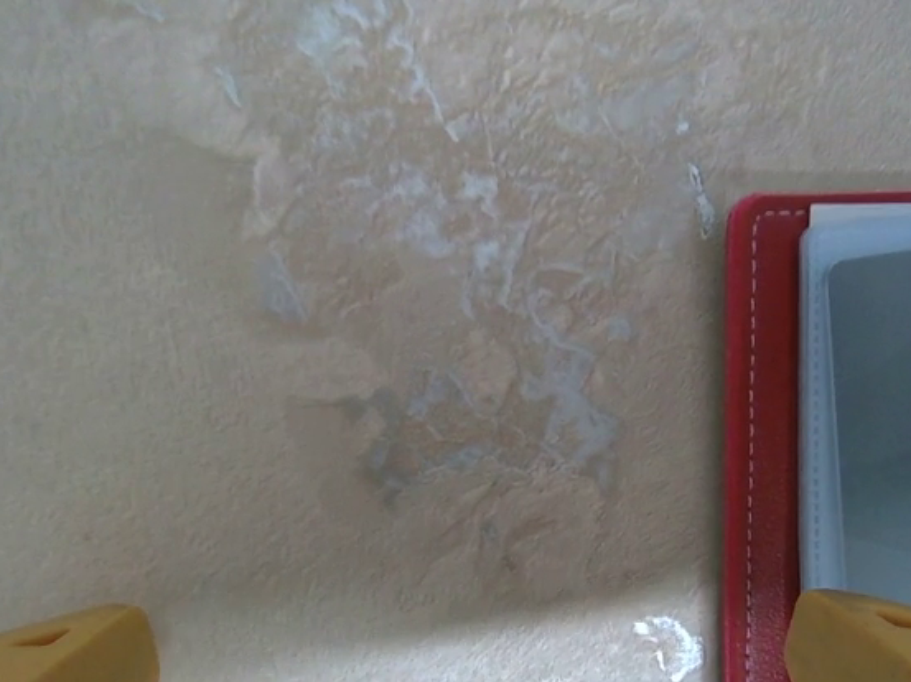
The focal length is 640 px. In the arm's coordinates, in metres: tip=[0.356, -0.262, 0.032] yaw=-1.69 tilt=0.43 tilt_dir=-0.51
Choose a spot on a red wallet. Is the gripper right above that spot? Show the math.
Red wallet: at (766, 223)
Where the gripper would land: (449, 591)
Error right in the picture: about 0.049 m
Error up in the picture: about 0.061 m
Picture right, in the arm's axes = (cos(yaw), sin(yaw)) = (cos(-1.69), sin(-1.69)) = (-0.119, -0.993)
Picture up, in the arm's axes = (-sin(yaw), cos(yaw)) = (0.993, -0.119)
Move = error right * picture right + error up * picture up = 0.049 * (-0.119, -0.993) + 0.061 * (0.993, -0.119) = (0.055, -0.056) m
Goal = tip + move = (0.356, -0.262) + (0.055, -0.056) = (0.411, -0.318) m
Distance to move = sqrt(0.055^2 + (-0.056)^2) = 0.078 m
Lined up (within 0.02 m)? 0.078 >= 0.02, so no
